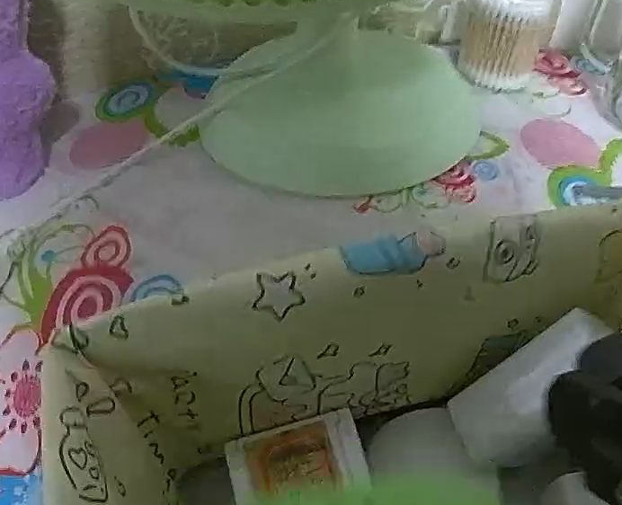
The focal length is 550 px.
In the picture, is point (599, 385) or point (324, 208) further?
point (324, 208)

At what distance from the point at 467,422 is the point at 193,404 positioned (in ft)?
0.29

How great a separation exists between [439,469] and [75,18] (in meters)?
0.39

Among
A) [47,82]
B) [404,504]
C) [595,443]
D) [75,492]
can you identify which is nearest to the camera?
[595,443]

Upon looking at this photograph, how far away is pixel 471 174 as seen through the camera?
1.025 feet

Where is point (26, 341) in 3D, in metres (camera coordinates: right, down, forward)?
(-0.145, 0.037, 0.253)

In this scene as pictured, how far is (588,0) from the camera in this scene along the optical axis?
15.80 inches

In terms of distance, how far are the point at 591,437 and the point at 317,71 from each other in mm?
270

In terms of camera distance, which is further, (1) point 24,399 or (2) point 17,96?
(2) point 17,96

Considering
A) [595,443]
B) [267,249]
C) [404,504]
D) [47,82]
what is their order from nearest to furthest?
[595,443] → [404,504] → [267,249] → [47,82]

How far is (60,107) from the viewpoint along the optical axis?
40.0 cm

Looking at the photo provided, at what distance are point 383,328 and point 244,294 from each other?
4.3 centimetres

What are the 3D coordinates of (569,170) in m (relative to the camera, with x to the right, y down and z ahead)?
(0.157, -0.059, 0.318)

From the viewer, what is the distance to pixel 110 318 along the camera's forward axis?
0.449 ft

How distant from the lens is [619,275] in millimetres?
167

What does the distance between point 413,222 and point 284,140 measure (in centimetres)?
8.7

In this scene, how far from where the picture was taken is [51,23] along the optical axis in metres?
0.36

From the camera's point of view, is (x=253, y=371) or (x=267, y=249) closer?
(x=253, y=371)

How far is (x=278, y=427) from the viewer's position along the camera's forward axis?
0.575ft

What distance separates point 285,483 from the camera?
0.16 m

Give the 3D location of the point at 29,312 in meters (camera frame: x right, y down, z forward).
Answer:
(-0.150, 0.023, 0.268)

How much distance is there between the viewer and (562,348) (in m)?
0.15

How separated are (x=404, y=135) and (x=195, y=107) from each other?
0.489ft
